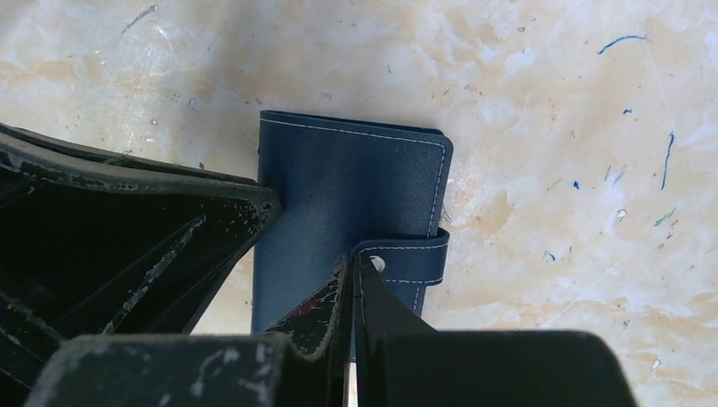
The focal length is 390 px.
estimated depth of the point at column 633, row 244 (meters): 0.172
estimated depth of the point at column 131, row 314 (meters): 0.102
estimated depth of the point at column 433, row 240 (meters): 0.156
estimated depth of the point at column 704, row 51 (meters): 0.150
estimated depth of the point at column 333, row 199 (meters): 0.156
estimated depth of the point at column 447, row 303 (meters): 0.183
